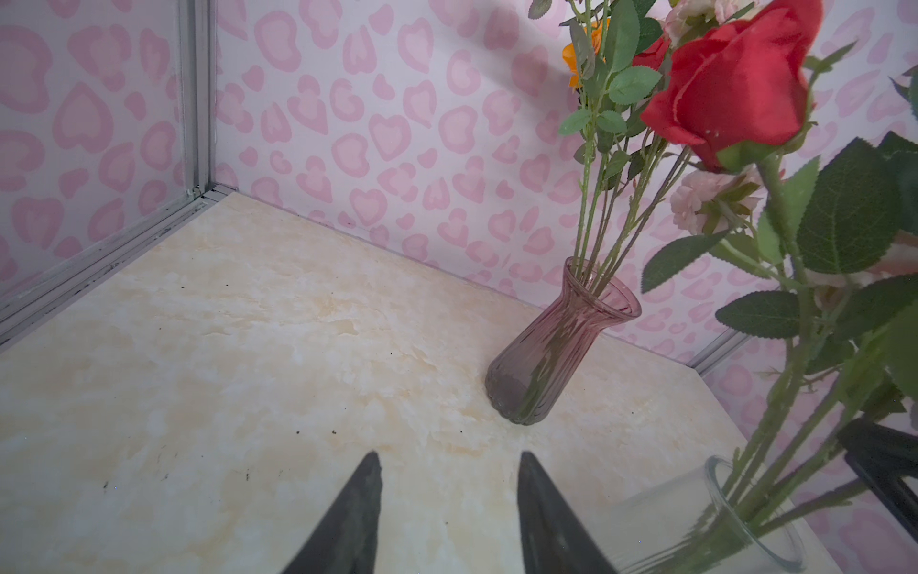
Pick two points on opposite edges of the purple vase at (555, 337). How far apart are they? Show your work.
Physical size ≈ 22.1 cm
Edges: (492, 406), (610, 279)
Size in pixels = √((610 − 492)² + (406 − 279)²) = 173 px
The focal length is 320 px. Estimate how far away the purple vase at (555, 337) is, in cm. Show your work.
Distance from the camera = focal length × physical size ÷ size in pixels = 320 × 22.1 ÷ 173 = 40.9 cm
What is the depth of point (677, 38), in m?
0.366
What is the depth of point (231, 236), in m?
0.497
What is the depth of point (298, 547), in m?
0.267
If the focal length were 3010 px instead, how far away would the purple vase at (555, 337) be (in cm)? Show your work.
Distance from the camera = focal length × physical size ÷ size in pixels = 3010 × 22.1 ÷ 173 = 384.5 cm
